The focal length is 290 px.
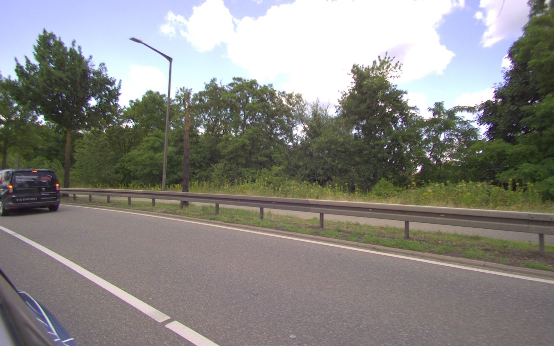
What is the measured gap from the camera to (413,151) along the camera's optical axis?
1805 cm

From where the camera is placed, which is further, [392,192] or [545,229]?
[392,192]

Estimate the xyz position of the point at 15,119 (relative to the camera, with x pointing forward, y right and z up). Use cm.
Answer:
(2452, -2195, 436)

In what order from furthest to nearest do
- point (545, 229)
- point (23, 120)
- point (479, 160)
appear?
1. point (23, 120)
2. point (479, 160)
3. point (545, 229)

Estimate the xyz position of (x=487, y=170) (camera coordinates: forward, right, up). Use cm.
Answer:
(1699, 1267, 6)

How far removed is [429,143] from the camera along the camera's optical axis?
18814 millimetres

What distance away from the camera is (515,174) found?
1380 centimetres

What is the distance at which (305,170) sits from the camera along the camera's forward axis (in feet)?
86.3

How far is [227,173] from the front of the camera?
84.7 ft

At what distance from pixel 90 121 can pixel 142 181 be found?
1128 centimetres

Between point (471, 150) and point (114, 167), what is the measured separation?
4031 cm

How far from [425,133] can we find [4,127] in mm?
35908

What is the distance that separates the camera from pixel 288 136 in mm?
34067

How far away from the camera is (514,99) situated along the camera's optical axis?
54.7ft

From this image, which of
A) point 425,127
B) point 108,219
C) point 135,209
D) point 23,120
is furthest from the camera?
point 23,120

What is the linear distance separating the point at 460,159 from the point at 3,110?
3411 centimetres

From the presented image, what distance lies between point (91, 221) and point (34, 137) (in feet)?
70.4

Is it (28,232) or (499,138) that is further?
(499,138)

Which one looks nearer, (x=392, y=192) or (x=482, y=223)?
(x=482, y=223)

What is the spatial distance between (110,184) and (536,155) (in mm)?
35612

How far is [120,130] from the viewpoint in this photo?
3721 cm

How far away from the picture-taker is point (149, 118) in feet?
106

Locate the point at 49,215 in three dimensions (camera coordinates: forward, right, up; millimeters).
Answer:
(11177, -8661, -1658)
